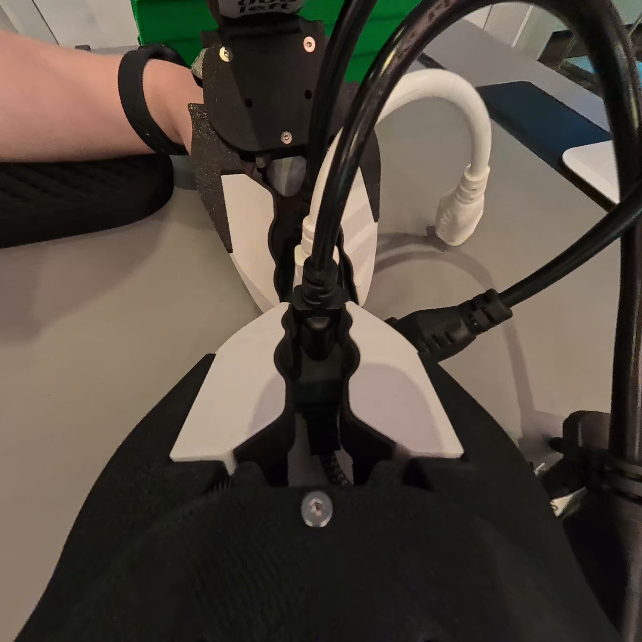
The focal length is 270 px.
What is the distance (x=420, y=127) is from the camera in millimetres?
316

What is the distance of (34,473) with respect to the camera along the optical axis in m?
0.14

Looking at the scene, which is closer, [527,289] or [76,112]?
[527,289]

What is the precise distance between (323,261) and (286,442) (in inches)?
2.52

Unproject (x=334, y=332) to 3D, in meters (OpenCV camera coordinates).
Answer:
(0.007, 0.006, 0.129)

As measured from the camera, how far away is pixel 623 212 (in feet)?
0.29

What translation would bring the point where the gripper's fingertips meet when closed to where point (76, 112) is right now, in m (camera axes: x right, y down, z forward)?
(-0.179, -0.147, 0.053)

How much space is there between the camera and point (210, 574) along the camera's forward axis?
42 mm

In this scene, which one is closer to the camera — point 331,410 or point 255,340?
point 255,340

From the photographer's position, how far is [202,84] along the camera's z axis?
0.14 meters

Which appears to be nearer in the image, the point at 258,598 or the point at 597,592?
the point at 258,598

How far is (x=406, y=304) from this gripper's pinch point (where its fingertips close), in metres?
0.08

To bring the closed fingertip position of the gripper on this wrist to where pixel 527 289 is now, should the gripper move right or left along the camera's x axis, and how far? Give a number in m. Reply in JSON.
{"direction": "right", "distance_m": 0.092}

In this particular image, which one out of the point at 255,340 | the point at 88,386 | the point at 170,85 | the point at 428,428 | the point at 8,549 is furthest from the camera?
the point at 170,85

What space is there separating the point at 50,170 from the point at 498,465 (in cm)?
35.3

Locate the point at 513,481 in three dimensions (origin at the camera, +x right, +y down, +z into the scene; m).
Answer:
(0.042, 0.035, 0.058)

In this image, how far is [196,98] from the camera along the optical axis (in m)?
0.17

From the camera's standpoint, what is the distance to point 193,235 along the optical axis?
0.22 meters

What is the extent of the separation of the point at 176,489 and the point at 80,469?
13.1cm

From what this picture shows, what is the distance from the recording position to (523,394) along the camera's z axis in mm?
164

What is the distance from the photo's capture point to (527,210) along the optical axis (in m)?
0.25

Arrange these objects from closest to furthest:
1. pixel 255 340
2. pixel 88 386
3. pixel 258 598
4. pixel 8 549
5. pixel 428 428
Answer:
pixel 258 598 < pixel 428 428 < pixel 255 340 < pixel 8 549 < pixel 88 386

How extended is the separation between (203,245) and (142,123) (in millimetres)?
94

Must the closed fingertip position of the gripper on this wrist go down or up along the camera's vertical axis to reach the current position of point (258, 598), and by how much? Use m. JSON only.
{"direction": "down", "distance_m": 0.048}

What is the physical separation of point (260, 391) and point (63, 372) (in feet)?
0.53

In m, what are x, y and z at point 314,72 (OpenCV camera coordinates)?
(-0.003, -0.124, 0.135)
